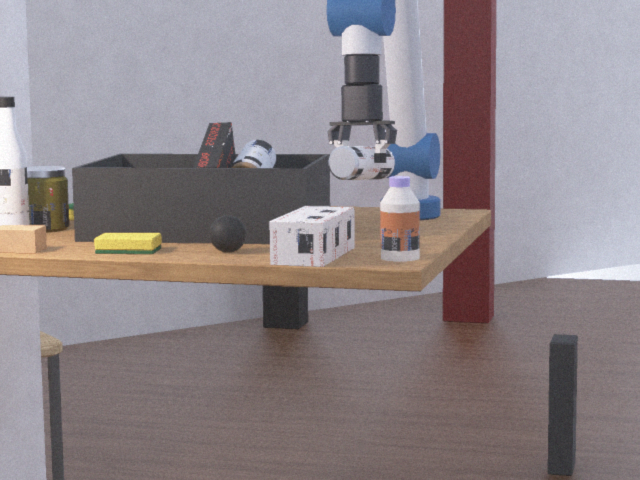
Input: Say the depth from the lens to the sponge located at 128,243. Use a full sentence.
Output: In this image, the depth of the sponge located at 128,243 is roughly 2.05 m.
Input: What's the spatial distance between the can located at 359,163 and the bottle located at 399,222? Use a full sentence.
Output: The vector from the can located at 359,163 to the bottle located at 399,222 has a length of 0.17 m.
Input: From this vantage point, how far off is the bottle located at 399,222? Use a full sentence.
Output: Relative to the camera, the bottle located at 399,222 sits at a depth of 1.95 m.
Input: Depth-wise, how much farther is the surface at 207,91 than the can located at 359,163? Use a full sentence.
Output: In this image, the surface at 207,91 is behind the can located at 359,163 by roughly 3.36 m.
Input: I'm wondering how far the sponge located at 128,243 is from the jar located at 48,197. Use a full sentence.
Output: The direct distance between the jar located at 48,197 and the sponge located at 128,243 works out to 0.29 m.
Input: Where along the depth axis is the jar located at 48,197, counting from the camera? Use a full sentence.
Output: The distance between the camera and the jar located at 48,197 comes out to 2.28 m.
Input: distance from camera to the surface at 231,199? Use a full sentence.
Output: Along the camera's viewing axis, the surface at 231,199 is 2.13 m out.
